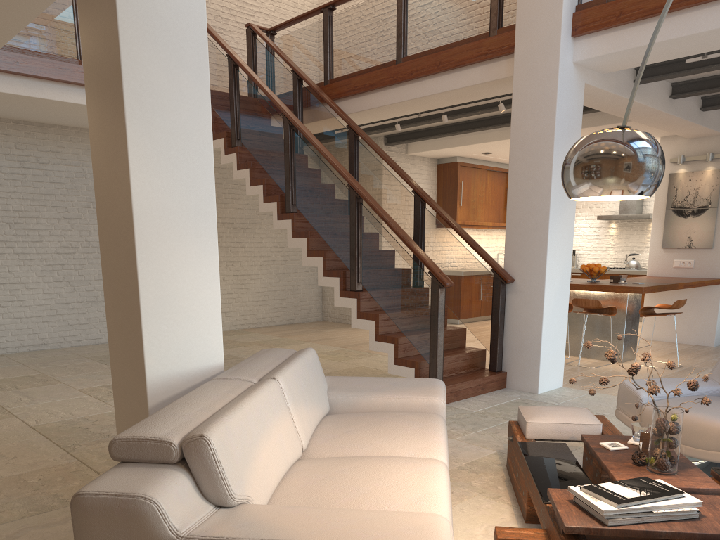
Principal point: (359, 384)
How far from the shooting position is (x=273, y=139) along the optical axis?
255 inches

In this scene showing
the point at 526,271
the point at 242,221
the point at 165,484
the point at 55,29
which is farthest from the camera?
the point at 242,221

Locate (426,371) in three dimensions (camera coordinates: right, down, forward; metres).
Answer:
(0.59, -0.11, 5.47)

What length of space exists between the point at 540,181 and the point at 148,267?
373 centimetres

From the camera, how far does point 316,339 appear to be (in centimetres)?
909

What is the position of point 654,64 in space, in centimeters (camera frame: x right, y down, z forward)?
(279, -304, 582)

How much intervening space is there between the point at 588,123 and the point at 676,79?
1433 mm

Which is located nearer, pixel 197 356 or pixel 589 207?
pixel 197 356

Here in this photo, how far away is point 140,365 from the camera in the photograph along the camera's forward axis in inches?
121

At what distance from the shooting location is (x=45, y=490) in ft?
11.3

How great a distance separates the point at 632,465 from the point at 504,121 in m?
6.66

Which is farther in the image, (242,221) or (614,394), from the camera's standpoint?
(242,221)

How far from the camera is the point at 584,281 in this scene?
7521mm

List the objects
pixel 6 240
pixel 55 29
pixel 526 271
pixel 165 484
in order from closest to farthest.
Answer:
pixel 165 484 → pixel 526 271 → pixel 55 29 → pixel 6 240

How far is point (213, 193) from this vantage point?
3.14m

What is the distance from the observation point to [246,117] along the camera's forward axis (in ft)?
22.2

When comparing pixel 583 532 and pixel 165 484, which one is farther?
pixel 583 532

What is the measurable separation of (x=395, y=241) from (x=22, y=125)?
17.5ft

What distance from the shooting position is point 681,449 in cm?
347

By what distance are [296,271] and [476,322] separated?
545cm

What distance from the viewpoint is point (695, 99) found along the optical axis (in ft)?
23.1

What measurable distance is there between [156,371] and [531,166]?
3900 mm

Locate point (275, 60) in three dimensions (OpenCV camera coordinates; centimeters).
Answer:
(-105, -404, 763)
